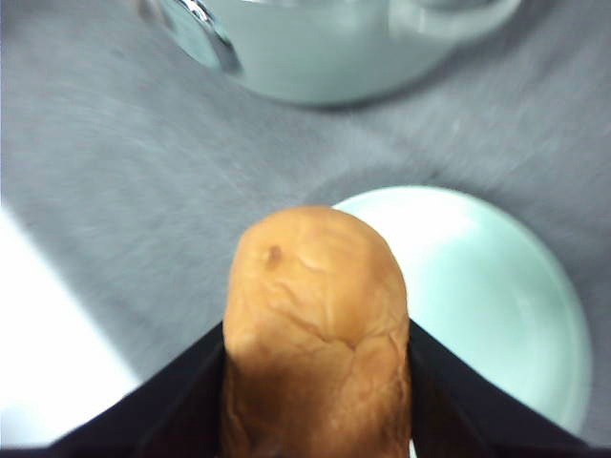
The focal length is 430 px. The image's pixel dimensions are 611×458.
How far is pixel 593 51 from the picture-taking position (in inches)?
12.59

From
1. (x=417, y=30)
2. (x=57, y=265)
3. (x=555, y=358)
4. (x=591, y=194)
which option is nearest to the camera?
(x=417, y=30)

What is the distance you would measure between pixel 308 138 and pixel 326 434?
0.265 m

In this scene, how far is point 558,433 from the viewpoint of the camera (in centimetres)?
7.0

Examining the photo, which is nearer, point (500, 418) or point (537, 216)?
point (500, 418)

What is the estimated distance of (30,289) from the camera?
331mm

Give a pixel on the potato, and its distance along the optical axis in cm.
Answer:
(315, 287), 9.6 cm

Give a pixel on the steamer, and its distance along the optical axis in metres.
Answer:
[325,49], 0.240 metres

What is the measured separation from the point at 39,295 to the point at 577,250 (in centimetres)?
39.0

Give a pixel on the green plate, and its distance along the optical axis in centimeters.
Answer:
(496,287), 28.8 centimeters

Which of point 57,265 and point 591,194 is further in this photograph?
point 57,265

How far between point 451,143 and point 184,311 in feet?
0.755

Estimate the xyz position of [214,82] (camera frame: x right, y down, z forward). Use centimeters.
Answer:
(-8.0, -11.6, 34.7)

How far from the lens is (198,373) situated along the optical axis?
0.091 metres

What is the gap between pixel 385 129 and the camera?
325 mm

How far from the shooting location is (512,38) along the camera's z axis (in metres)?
0.328

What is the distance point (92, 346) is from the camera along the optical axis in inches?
12.50

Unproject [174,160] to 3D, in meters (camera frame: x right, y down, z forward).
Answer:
(-0.109, -0.052, 0.338)

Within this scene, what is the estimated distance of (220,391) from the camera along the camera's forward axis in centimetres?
10.3

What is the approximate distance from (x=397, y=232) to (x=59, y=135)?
28.1cm
